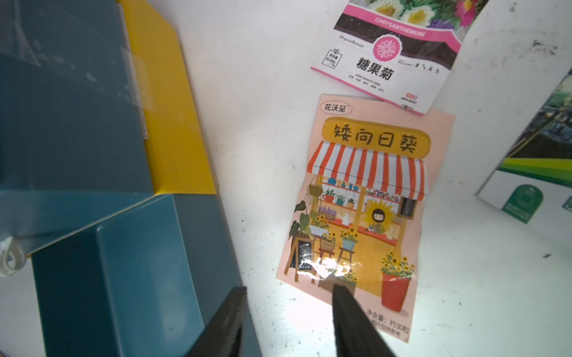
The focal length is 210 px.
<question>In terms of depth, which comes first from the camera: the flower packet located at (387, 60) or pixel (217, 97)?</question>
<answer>flower packet located at (387, 60)</answer>
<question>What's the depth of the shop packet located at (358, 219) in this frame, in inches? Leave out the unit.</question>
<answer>7.5</answer>
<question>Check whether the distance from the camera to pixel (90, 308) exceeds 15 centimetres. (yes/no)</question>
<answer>yes</answer>
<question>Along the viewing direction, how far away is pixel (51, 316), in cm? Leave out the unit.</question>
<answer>20.9</answer>
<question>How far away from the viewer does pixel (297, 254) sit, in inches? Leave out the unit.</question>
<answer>7.9</answer>
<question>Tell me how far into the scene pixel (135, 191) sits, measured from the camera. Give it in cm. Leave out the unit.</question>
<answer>13.5</answer>
